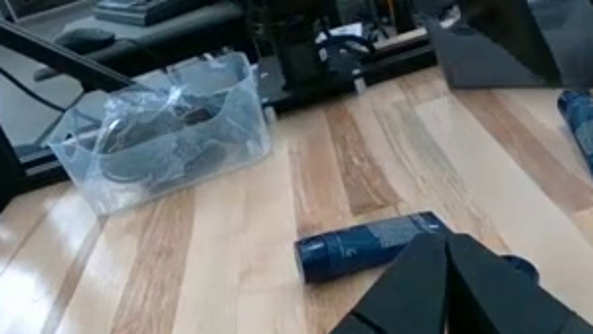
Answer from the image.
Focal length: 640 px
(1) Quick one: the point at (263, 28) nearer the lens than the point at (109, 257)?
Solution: no
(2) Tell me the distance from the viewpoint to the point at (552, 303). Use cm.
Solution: 7.5 centimeters
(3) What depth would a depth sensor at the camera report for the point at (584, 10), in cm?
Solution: 54.1 centimeters
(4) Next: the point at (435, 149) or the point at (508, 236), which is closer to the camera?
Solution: the point at (508, 236)
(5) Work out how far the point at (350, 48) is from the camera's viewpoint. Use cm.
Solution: 79.3 centimeters
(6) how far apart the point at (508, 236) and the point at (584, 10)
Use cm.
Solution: 26.1 centimeters
